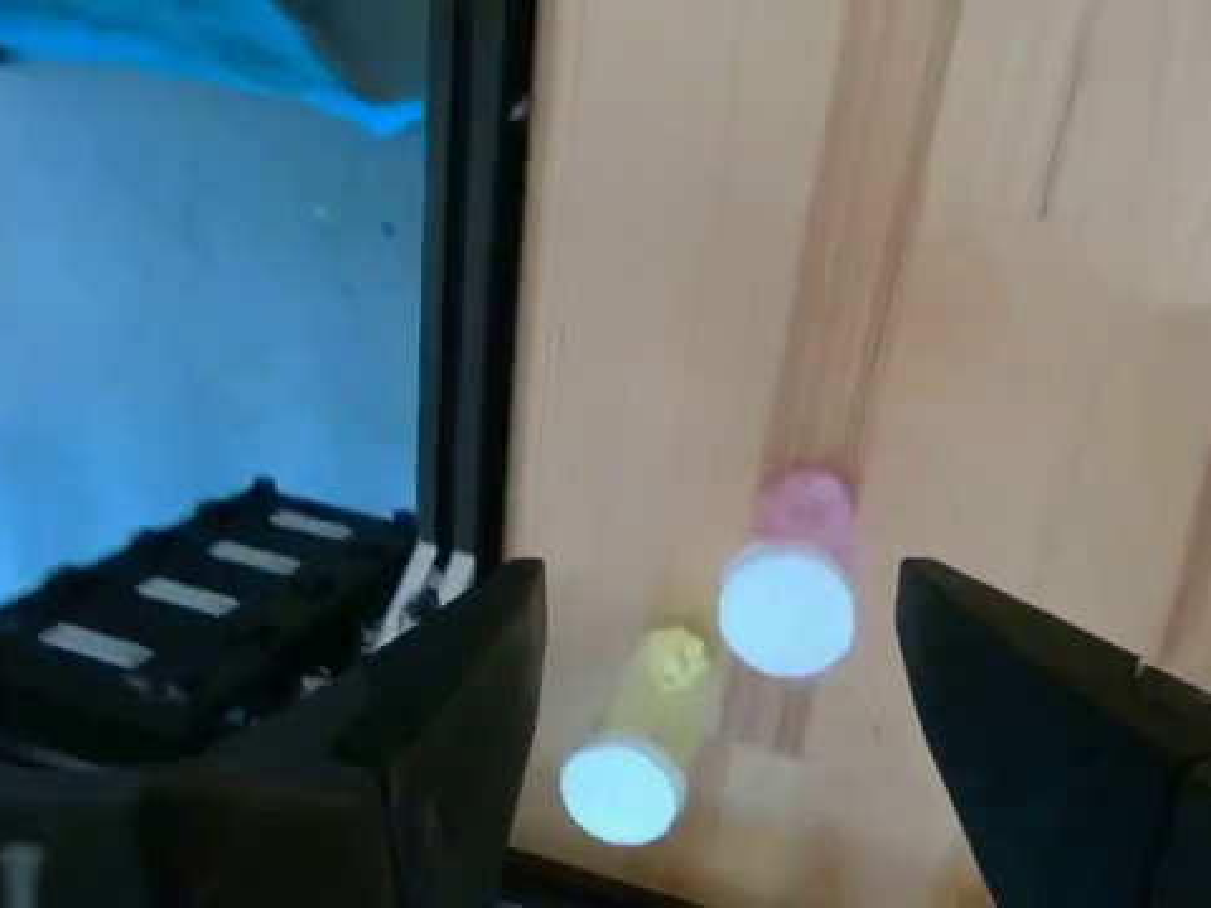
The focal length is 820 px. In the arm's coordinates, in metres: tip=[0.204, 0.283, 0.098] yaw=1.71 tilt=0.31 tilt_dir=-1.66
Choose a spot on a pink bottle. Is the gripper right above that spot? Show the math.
Pink bottle: at (790, 593)
Going straight down, the gripper lands at: (831, 408)
Offset right in the picture ≈ 0.001 m
Offset up in the picture ≈ -0.020 m
Picture right, in the arm's axes = (cos(yaw), sin(yaw)) = (cos(1.71), sin(1.71)) = (-0.139, 0.990)
Picture up, in the arm's axes = (-sin(yaw), cos(yaw)) = (-0.990, -0.139)
Move = offset right × picture right + offset up × picture up = 0.001 × (-0.139, 0.990) + (-0.020) × (-0.990, -0.139) = (0.020, 0.004) m
Target = tip + move = (0.204, 0.283) + (0.020, 0.004) = (0.224, 0.287) m
Length of the move = √(0.020² + 0.004²) = 0.02040 m
Lined up (within 0.02 m)? 0.02040 ≥ 0.02, so no
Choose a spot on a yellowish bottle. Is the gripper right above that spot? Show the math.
Yellowish bottle: at (626, 760)
Going straight down, the gripper lands at: (831, 408)
Offset right in the picture ≈ -0.030 m
Offset up in the picture ≈ -0.061 m
Picture right, in the arm's axes = (cos(yaw), sin(yaw)) = (cos(1.71), sin(1.71)) = (-0.139, 0.990)
Picture up, in the arm's axes = (-sin(yaw), cos(yaw)) = (-0.990, -0.139)
Move = offset right × picture right + offset up × picture up = -0.030 × (-0.139, 0.990) + (-0.061) × (-0.990, -0.139) = (0.065, -0.021) m
Target = tip + move = (0.204, 0.283) + (0.065, -0.021) = (0.269, 0.262) m
Length of the move = √(0.065² + (-0.021)²) = 0.068 m
Lined up (within 0.02 m)? 0.068 ≥ 0.02, so no
